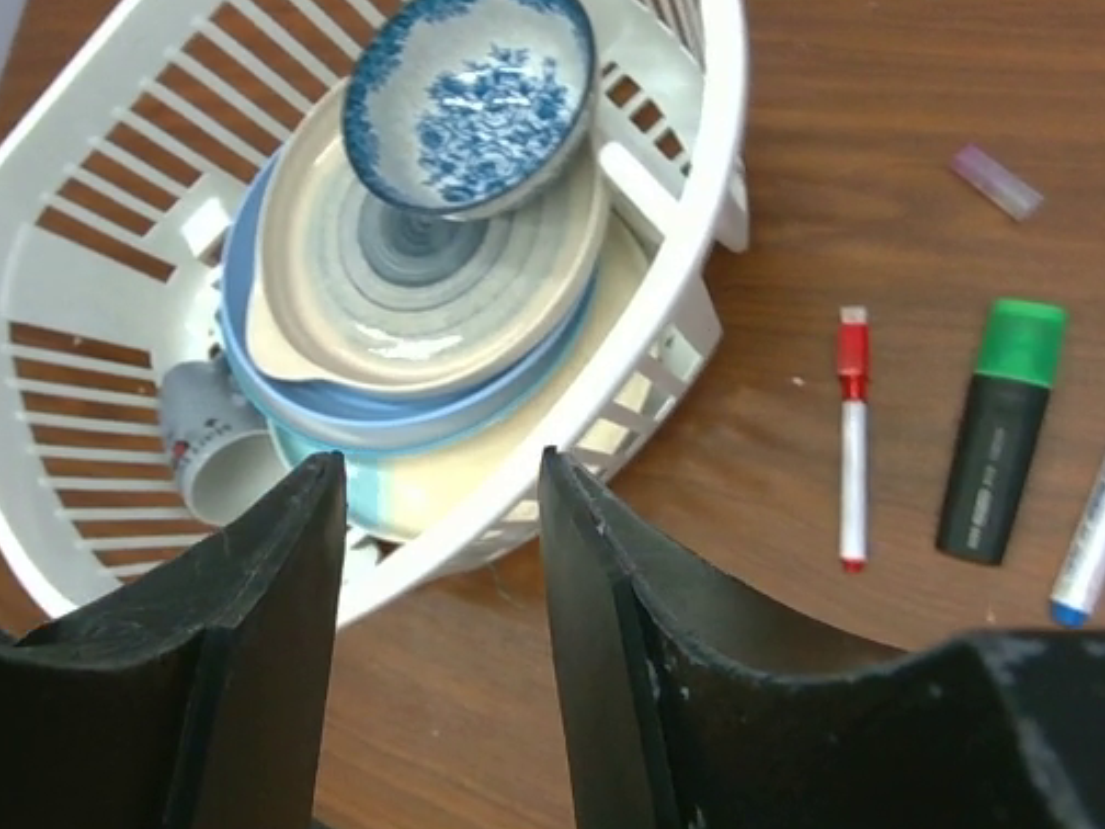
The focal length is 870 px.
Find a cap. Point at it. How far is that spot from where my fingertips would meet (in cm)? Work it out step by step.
Where the fingertips would meet: at (438, 466), depth ≈ 14.9 cm
Cap: at (1022, 343), depth ≈ 33.7 cm
Ahead = object depth - fingertip depth = 33.7 - 14.9 = 18.8 cm
Right of the fingertips ≈ 22.9 cm
Down from the fingertips ≈ -2.5 cm
Straight-line distance = √(ahead² + right² + down²) = √(18.8² + 22.9² + (-2.5)²) = 29.7 cm
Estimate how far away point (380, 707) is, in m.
0.460
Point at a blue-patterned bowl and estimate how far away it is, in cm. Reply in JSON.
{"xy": [470, 91], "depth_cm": 41.9}
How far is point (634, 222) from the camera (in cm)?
37.3
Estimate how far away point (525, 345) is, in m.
0.379
